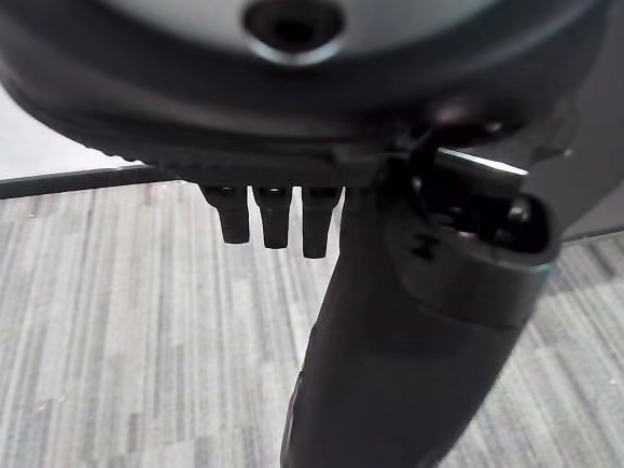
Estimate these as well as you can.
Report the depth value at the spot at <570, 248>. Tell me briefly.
Depth: 759 mm.
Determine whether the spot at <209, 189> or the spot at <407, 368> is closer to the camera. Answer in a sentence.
The spot at <407, 368> is closer.
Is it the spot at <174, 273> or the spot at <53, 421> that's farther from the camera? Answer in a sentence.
I'd go with the spot at <174, 273>.
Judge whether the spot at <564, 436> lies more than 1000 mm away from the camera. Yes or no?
no
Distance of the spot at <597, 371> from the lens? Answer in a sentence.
It's 597 mm away.
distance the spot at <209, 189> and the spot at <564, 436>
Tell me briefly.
Straight line: 730 mm.
